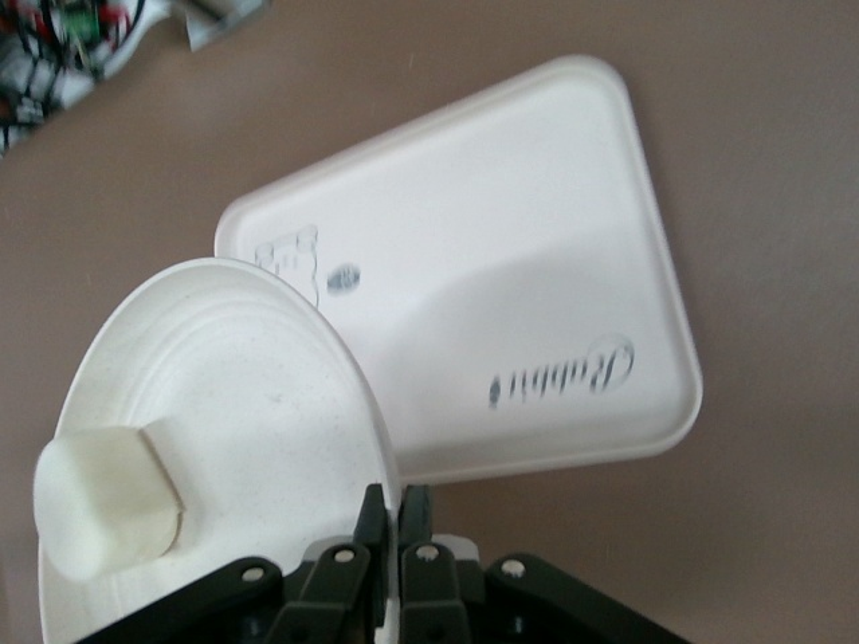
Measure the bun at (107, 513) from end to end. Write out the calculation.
True size ≈ 6.2 cm
Opposite edges: (82, 431), (124, 568)
Apparent size = √((124 − 82)² + (568 − 431)²) = 143 px
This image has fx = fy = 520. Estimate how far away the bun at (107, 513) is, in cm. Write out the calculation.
Depth = focal length × true size ÷ apparent size = 520 × 6.2 ÷ 143 = 22.5 cm
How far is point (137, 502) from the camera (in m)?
0.21
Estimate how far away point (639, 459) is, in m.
0.28
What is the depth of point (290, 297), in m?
0.19
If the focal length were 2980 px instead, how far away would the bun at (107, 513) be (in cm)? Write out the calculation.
Depth = focal length × true size ÷ apparent size = 2980 × 6.2 ÷ 143 = 129.2 cm
